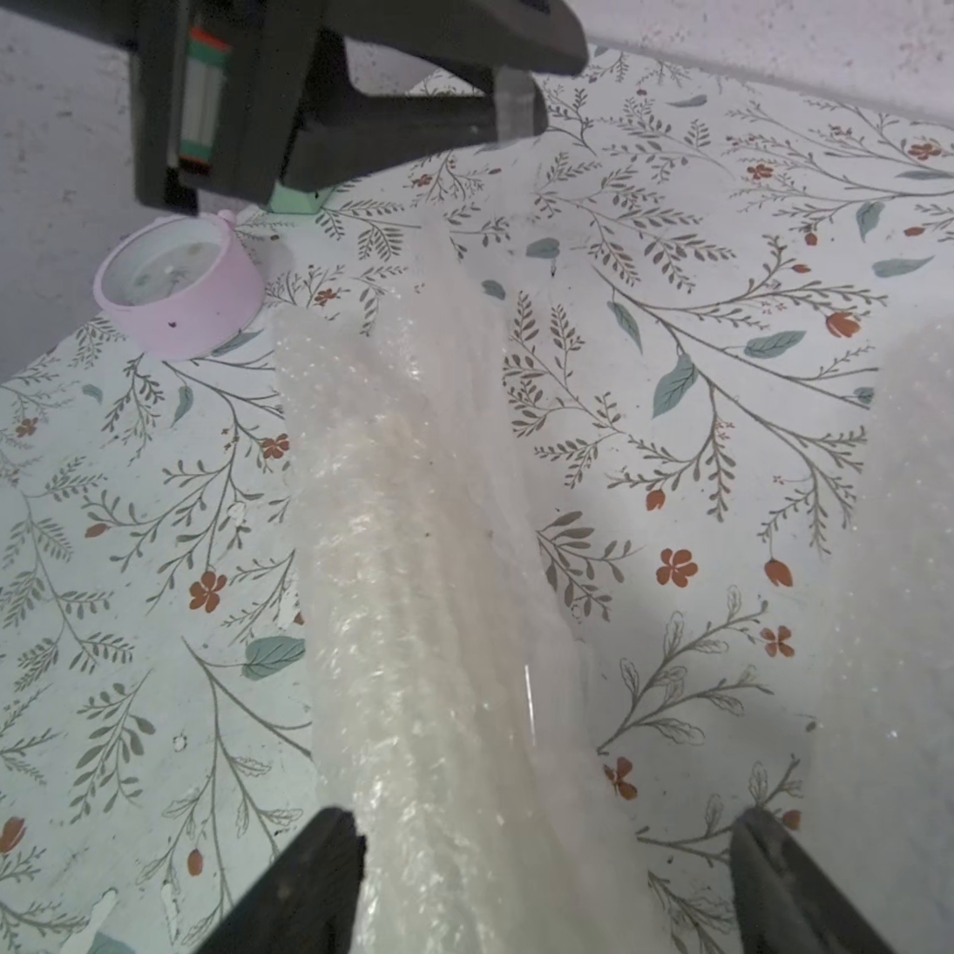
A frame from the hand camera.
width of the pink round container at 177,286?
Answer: about 3.2 inches
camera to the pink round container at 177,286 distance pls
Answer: about 13.7 inches
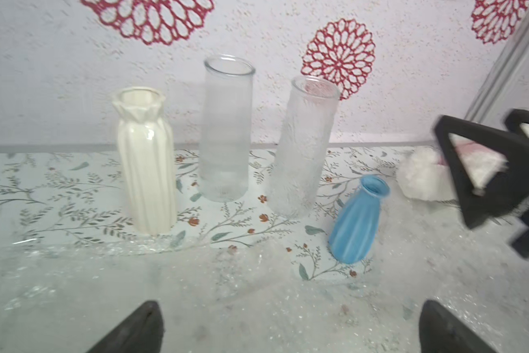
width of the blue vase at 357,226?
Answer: about 2.0 inches
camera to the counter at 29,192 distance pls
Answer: about 15.0 inches
